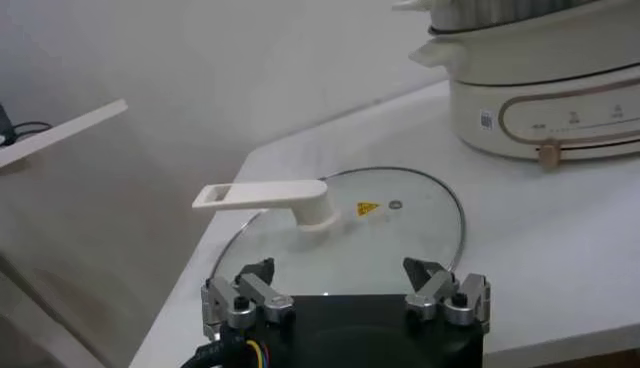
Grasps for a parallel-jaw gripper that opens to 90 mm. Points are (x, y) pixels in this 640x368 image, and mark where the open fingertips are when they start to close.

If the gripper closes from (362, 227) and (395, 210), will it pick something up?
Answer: No

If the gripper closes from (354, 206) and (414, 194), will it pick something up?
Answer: No

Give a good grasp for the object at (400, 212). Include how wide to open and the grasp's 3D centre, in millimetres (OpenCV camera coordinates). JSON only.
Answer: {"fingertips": [[352, 220], [416, 207]], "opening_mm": 72, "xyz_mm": [67, 30, 366]}

